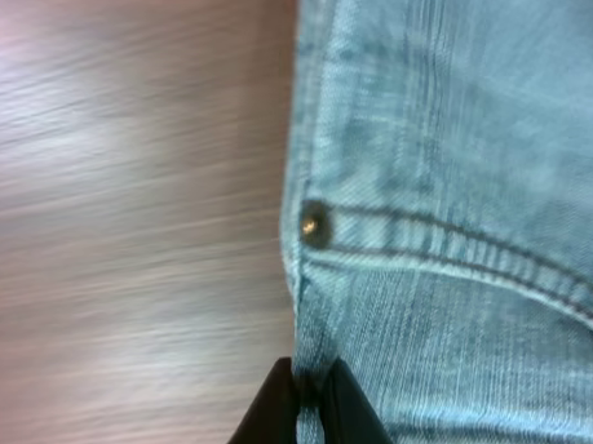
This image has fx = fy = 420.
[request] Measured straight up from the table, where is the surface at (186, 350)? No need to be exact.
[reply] 0.00 m.
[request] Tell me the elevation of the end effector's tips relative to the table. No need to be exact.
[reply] 0.05 m.
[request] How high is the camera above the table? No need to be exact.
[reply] 0.12 m.
